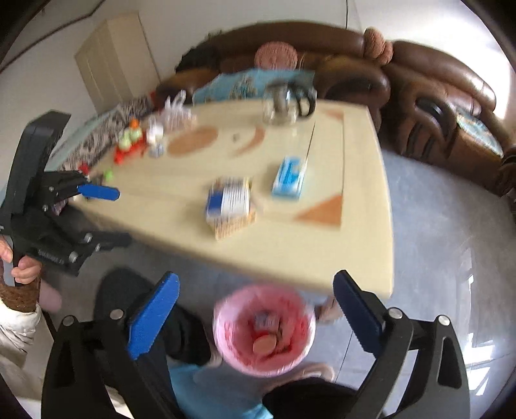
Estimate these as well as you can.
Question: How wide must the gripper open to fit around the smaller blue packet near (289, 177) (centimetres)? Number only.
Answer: 6

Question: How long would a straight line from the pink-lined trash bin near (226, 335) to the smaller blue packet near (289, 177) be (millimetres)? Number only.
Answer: 454

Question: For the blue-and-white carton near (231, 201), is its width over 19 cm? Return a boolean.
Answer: false

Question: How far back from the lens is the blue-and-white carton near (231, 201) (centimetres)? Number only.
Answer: 39

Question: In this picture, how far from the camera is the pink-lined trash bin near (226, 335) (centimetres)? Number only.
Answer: 48

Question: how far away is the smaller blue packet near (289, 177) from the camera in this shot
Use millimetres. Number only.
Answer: 435

